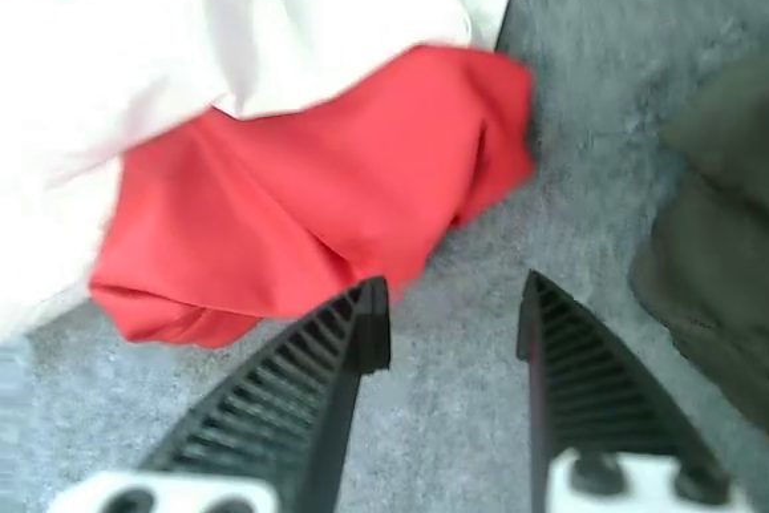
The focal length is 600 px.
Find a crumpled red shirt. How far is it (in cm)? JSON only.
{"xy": [319, 194], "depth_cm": 22.9}
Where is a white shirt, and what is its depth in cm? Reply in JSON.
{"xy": [199, 8], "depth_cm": 20.1}
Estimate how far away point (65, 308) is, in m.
0.284
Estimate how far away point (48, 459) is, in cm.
28.8
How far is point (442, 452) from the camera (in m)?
0.260
